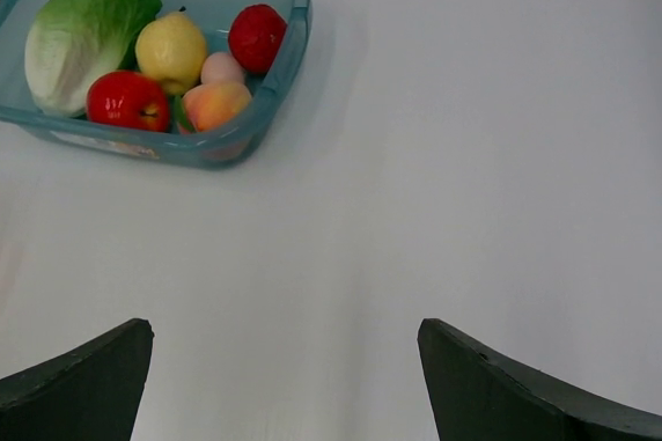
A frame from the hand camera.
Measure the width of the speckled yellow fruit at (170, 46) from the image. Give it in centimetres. The speckled yellow fruit at (170, 46) measures 7.2 centimetres across.
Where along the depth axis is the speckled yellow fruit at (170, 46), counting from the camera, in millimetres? The distance from the camera to the speckled yellow fruit at (170, 46) is 463 millimetres.
